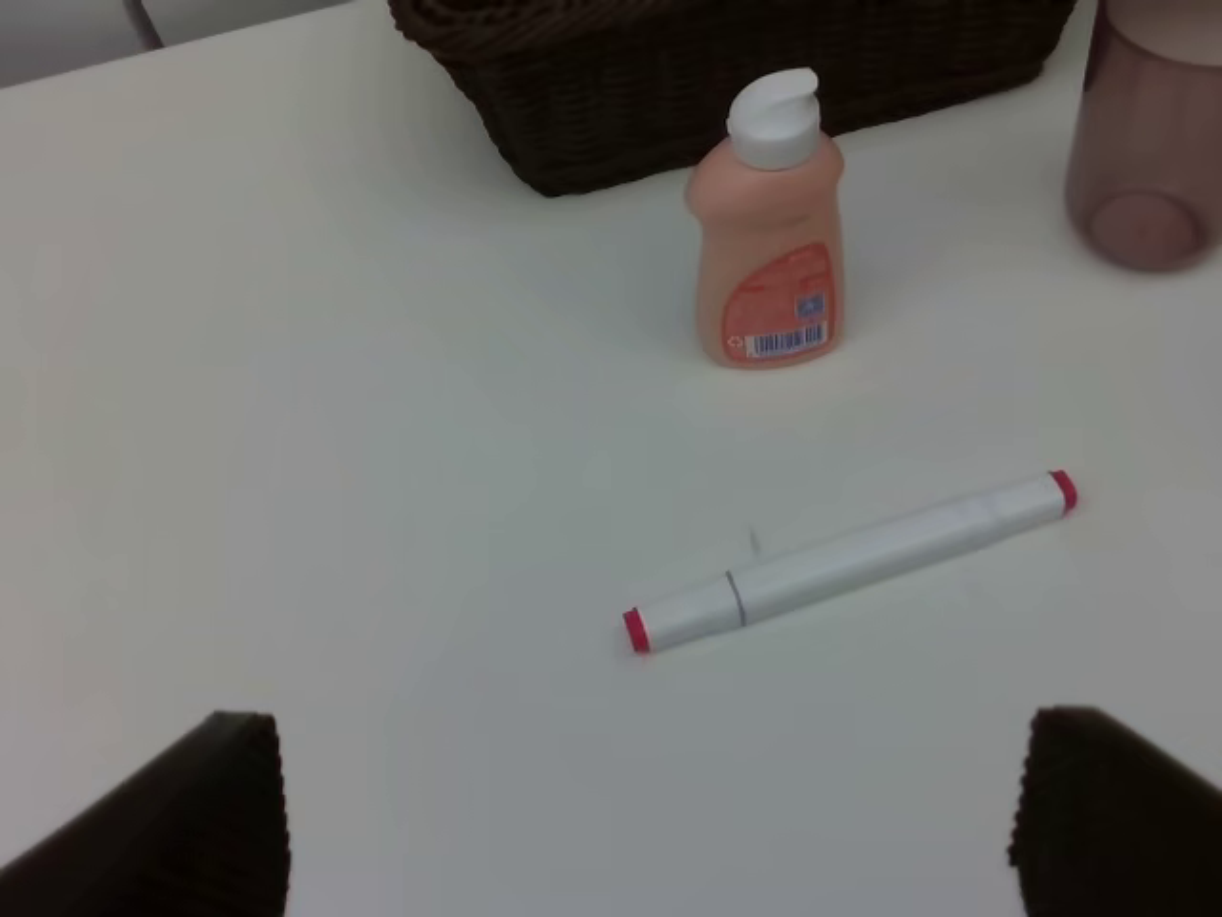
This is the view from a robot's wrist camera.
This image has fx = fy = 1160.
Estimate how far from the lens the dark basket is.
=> 46.1 centimetres.
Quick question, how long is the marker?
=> around 15.6 centimetres
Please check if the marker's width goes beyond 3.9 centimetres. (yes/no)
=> no
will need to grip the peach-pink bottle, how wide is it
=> About 4.9 centimetres across.
